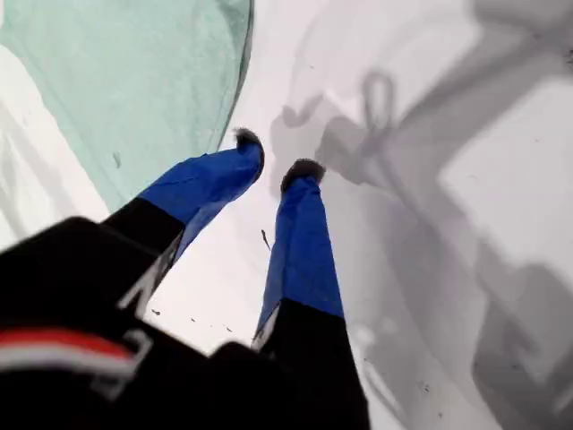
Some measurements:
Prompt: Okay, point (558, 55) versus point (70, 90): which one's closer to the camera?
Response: point (558, 55)

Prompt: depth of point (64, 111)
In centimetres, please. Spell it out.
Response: thirty-seven centimetres

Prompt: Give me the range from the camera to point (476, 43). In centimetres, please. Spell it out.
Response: thirteen centimetres

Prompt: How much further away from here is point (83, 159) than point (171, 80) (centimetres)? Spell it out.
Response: twelve centimetres

